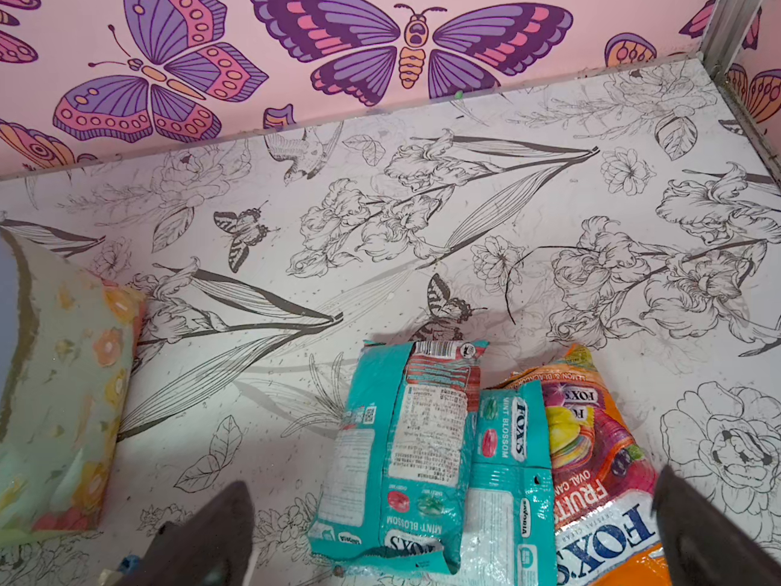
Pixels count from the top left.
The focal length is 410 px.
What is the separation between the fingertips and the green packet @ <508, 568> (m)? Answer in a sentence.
The gap from the gripper tips to the green packet @ <508, 568> is around 0.211 meters.
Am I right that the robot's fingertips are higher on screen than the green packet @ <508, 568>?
Yes.
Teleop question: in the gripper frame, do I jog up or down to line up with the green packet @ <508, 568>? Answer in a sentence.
In the gripper's frame, the vertical direction toward the green packet @ <508, 568> is down.
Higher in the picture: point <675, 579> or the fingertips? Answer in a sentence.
In the picture, the fingertips appear higher than point <675, 579>.
